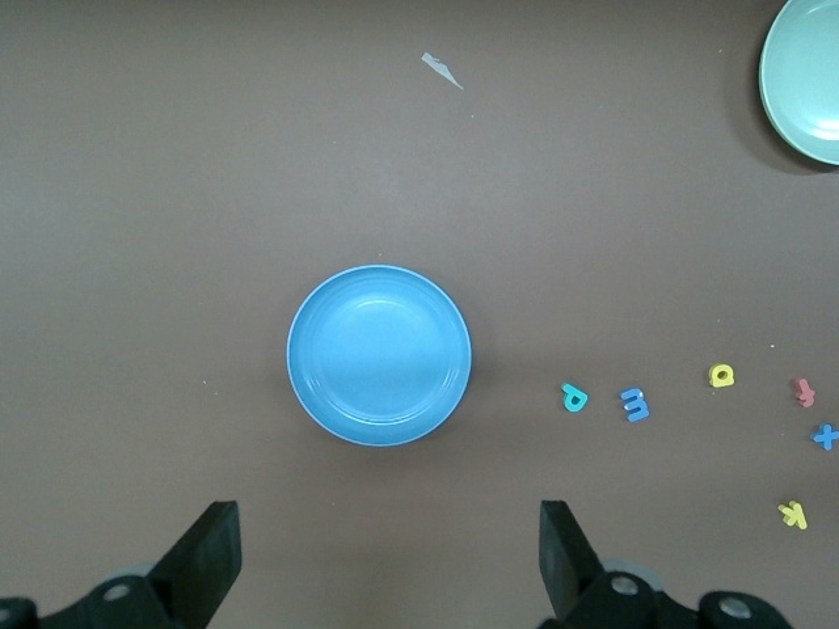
Is the blue plate at pixel (380, 350) located at the right of the gripper, in this picture? Write 1 for yes and 0 for no.
Answer: 0
How far forward of the tool tip is the blue plate at pixel (380, 350), along the tool axis? Tell me briefly.
Answer: Around 40.0 cm to go.
